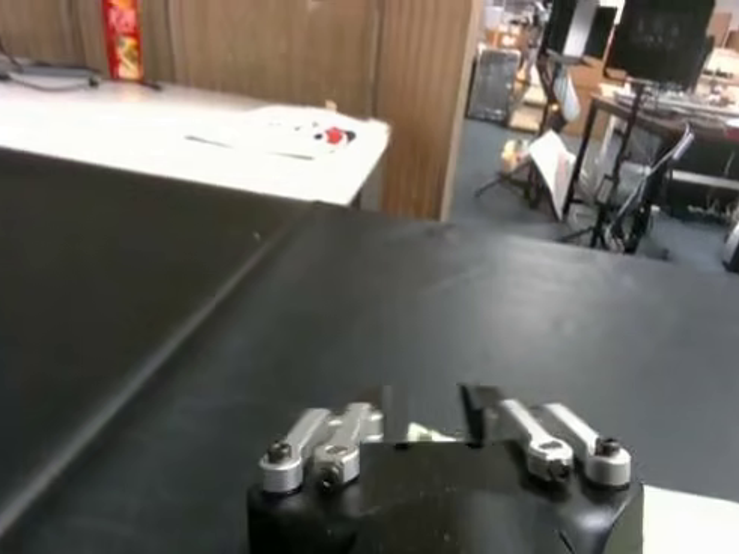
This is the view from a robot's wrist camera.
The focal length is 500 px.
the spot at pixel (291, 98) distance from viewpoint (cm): 130
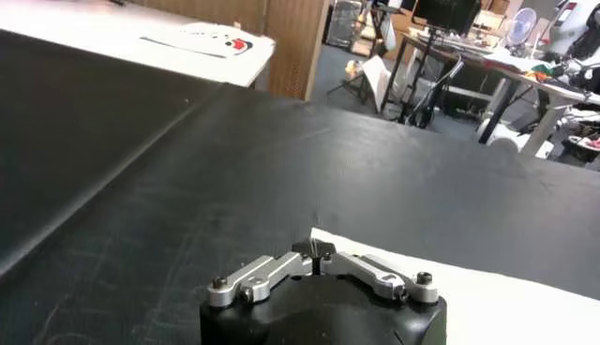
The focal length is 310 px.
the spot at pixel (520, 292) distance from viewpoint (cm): 25
